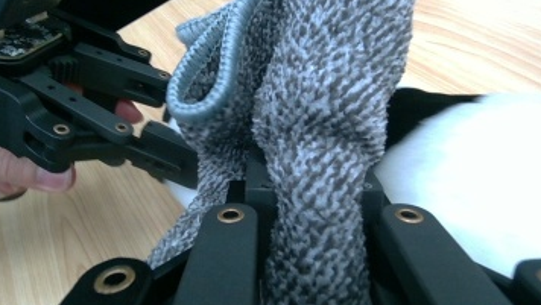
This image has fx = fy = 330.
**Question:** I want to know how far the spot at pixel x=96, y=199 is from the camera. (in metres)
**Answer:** 0.265 metres

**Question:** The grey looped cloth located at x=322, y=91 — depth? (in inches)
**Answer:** 2.8 inches

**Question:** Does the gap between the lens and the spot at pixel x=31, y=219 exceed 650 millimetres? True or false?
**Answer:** false

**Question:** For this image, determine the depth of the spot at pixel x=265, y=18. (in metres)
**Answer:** 0.085 metres

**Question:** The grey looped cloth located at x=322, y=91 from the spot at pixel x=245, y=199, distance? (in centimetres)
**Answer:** 3.0 centimetres

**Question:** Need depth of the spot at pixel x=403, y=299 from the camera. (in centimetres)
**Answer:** 6.5 centimetres

